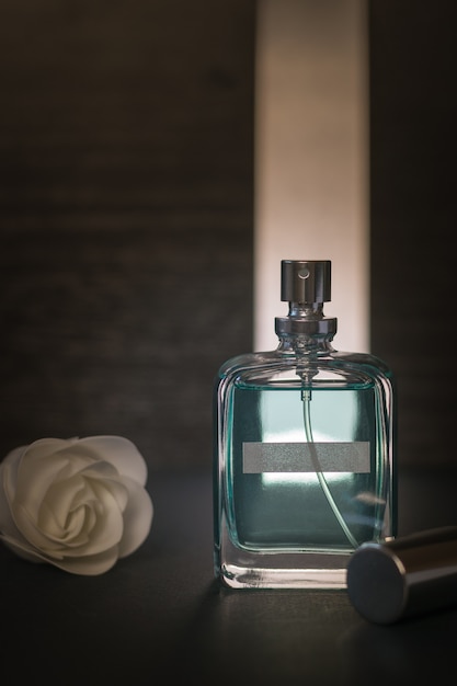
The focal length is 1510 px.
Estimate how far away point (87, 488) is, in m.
0.471
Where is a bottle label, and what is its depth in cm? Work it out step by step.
Position in the image: (306, 457)
Edges: (243, 457), (368, 456)
Apparent size = √((368 - 243)² + (457 - 456)²) = 125 px
True size ≈ 3.8 cm
Distance = focal length × true size / apparent size = 1510 × 3.8 / 125 = 45.9 cm
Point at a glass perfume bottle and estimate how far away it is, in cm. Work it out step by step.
Position in the image: (303, 450)
Edges: (289, 585), (319, 263)
Apparent size = √((319 - 289)² + (585 - 263)²) = 323 px
True size ≈ 9.8 cm
Distance = focal length × true size / apparent size = 1510 × 9.8 / 323 = 45.8 cm
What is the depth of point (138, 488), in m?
0.485
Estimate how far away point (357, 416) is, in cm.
45.9
